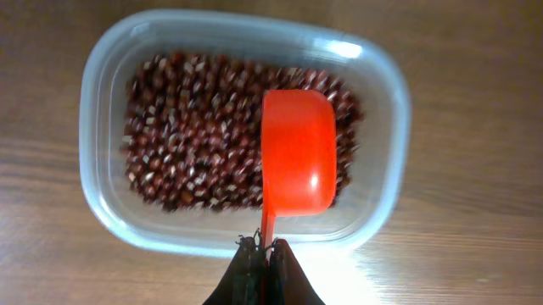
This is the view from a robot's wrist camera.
Operator: Please report the distance between the lens and pixel column 158, row 124.
Robot: Approximately 0.151 m.
Operator: If I drew a straight line from pixel column 383, row 130 to pixel column 310, row 270, how long would it be?
Robot: approx 0.130 m
Operator: If I'm looking through this camera, how far away is pixel column 245, row 152?
Robot: Approximately 0.166 m.
Operator: Work out how far pixel column 247, row 61 is from pixel column 245, row 152.
Robot: The distance is about 0.053 m.
Operator: How far from the camera would you say pixel column 282, row 69 is?
Robot: 0.161 m.
Operator: Between pixel column 428, row 164 and pixel column 282, row 69, what's the distance?
Robot: Roughly 0.154 m in a straight line.
Operator: State how much farther from the camera pixel column 310, row 270 is than pixel column 247, row 61.
Robot: 0.072 m.
Operator: Of pixel column 428, row 164 and pixel column 383, row 130, which is a longer way from the camera?
Robot: It's pixel column 428, row 164.
